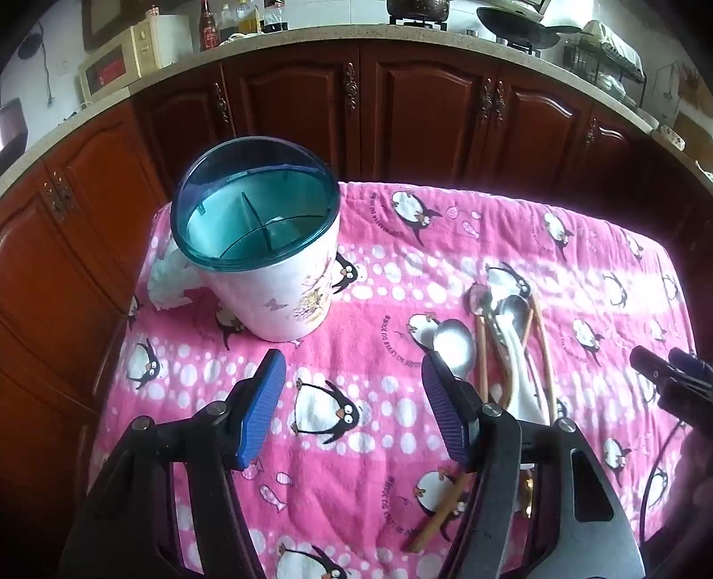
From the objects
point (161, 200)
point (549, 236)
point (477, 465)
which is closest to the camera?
point (477, 465)

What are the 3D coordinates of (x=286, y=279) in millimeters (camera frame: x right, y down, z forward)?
(-41, -8, 165)

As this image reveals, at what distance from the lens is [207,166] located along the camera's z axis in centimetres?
18.2

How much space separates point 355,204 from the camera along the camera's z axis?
289 mm

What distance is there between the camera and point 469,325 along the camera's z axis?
0.796 feet

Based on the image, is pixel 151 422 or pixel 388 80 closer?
pixel 151 422

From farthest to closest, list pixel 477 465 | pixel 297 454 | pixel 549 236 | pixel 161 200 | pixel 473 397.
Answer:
pixel 161 200
pixel 549 236
pixel 297 454
pixel 473 397
pixel 477 465

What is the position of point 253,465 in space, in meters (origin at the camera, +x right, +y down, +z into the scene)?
(-0.075, 0.132, 0.169)

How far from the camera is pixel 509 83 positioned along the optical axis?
1.764 feet

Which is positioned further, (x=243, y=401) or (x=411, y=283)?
(x=411, y=283)

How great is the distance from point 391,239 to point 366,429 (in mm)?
189

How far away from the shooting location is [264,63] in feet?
1.80

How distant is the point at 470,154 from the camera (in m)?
0.76

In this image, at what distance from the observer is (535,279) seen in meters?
0.27

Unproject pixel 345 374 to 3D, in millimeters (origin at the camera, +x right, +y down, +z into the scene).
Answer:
(-6, 68, 218)

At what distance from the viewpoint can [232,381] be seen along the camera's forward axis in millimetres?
211

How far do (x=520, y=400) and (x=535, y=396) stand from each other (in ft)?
0.06

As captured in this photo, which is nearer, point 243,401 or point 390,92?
point 243,401

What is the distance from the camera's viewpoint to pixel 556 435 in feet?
0.19

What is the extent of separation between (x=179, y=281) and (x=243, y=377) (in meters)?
0.12

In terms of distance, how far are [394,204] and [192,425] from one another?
0.898 ft

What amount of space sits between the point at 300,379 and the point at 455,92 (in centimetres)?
82.7

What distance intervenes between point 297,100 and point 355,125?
0.20 metres
